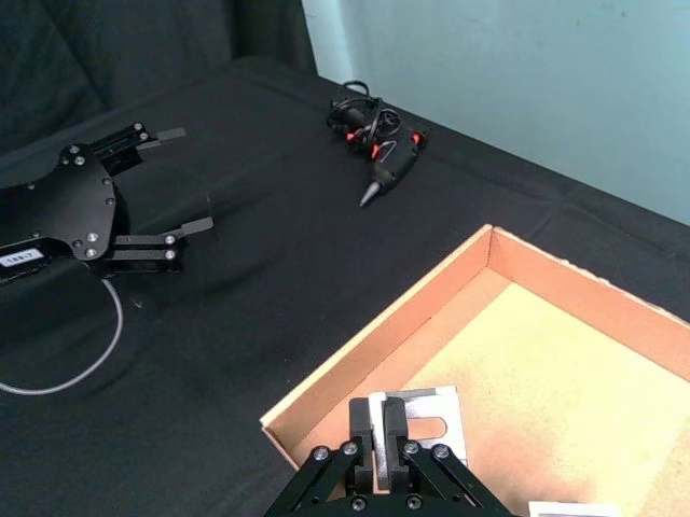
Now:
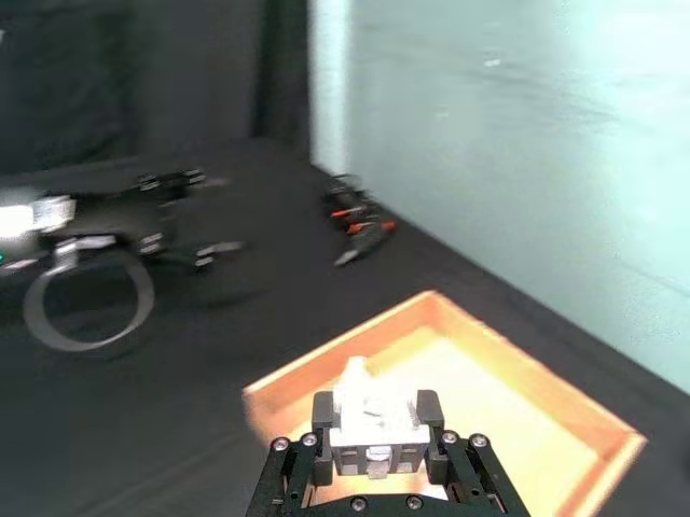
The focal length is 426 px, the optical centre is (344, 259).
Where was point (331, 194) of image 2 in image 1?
[337, 112]
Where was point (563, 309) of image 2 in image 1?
[645, 194]
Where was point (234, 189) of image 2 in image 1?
[223, 129]
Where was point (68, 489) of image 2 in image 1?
out of view
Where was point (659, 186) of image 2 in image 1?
out of view
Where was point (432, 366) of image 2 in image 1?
[505, 325]
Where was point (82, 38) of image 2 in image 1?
out of view
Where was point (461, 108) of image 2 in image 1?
out of view
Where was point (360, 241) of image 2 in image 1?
[384, 168]
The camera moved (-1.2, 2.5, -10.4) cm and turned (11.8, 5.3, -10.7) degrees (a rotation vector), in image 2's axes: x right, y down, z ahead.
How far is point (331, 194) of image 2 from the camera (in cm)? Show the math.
Same point in image 1: (337, 112)
Lens distortion: small
Without the rotation = (337, 112) rotated by (-11.8, -5.3, 10.7) degrees = (317, 202)
Disparity in x = 317 - 331 = -14 px
Pixels from centre = 317 - 344 = -27 px
Depth = (focal length · move right - pixels from centre · move ahead) / disparity = (426 · (-1.2) - (-27) · (-10.4)) / (-14) = (-511.2 - 280.8) / (-14) = -792 / (-14) = 56.6 cm
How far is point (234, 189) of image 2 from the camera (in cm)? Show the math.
Same point in image 1: (223, 129)
Lens distortion: small
Without the rotation = (223, 129) rotated by (-11.8, -5.3, 10.7) degrees = (204, 195)
Disparity in x = 204 - 234 = -30 px
Pixels from centre = 204 - 344 = -140 px
Depth = (focal length · move right - pixels from centre · move ahead) / disparity = (426 · (-1.2) - (-140) · (-10.4)) / (-30) = (-511.2 - 1456) / (-30) = -1967.2 / (-30) = 65.6 cm
